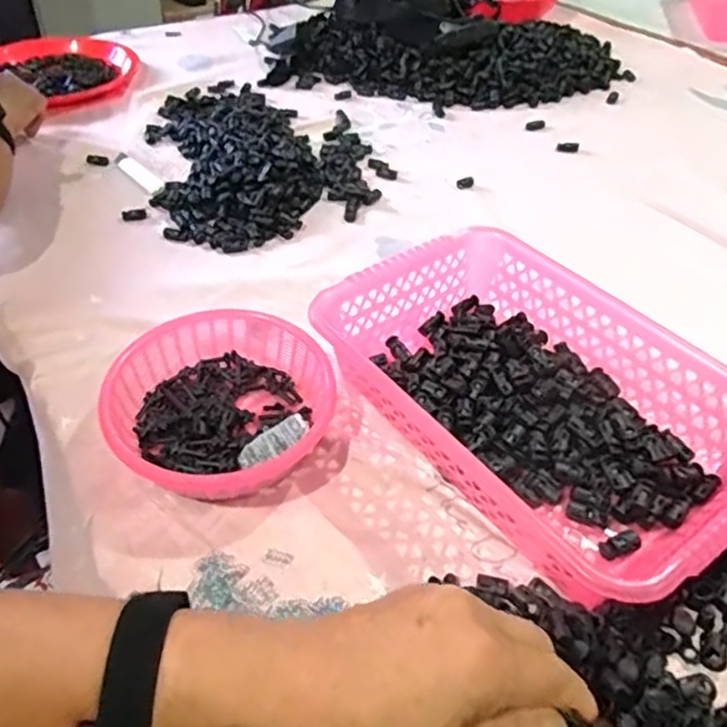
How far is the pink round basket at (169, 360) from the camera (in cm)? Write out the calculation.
Endpoints: (98, 401), (338, 401)
Actual size ≈ 18.5 cm
Size in pixels = 338 - 98 = 240 px
Focal length ≈ 660 px
Distance = focal length · actual size / size in pixels = 660 · 18.5 / 240 = 50.9 cm
